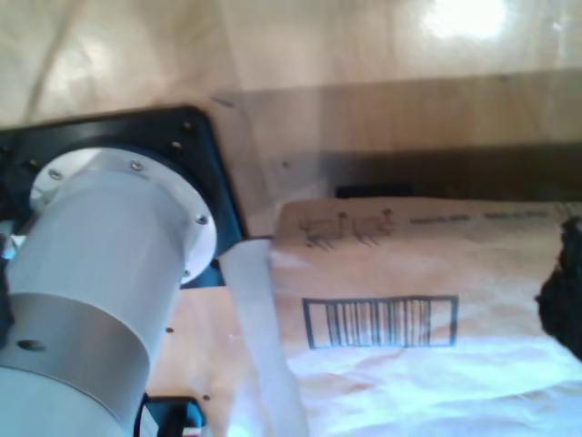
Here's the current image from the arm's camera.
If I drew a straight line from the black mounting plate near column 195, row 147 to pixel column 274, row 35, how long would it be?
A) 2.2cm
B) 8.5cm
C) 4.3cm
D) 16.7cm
B
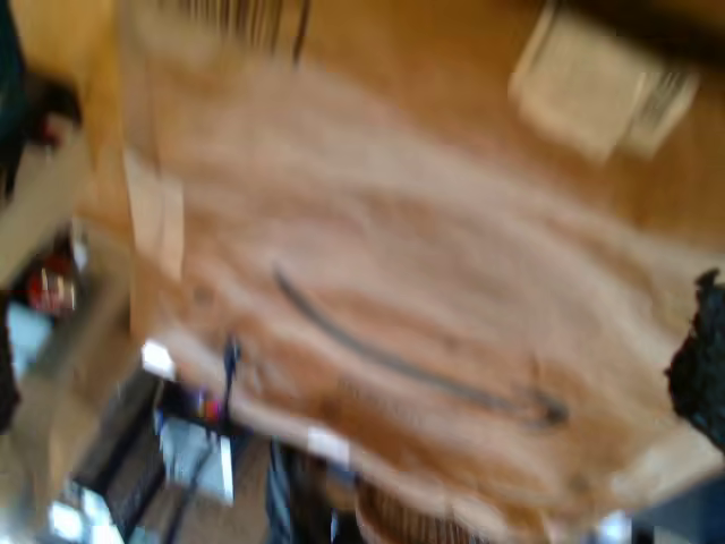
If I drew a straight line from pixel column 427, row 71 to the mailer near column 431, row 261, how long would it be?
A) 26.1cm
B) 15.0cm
B
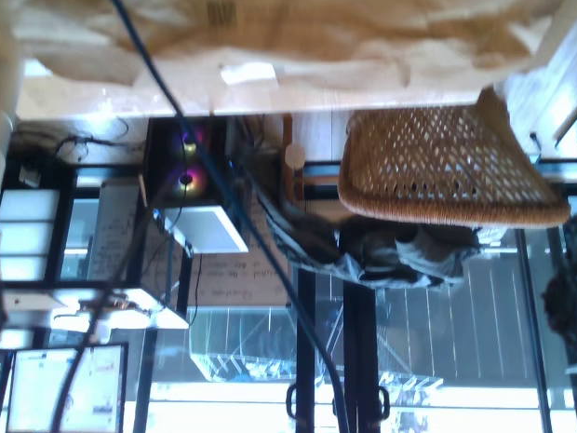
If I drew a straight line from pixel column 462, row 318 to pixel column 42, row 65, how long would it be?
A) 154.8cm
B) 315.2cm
B
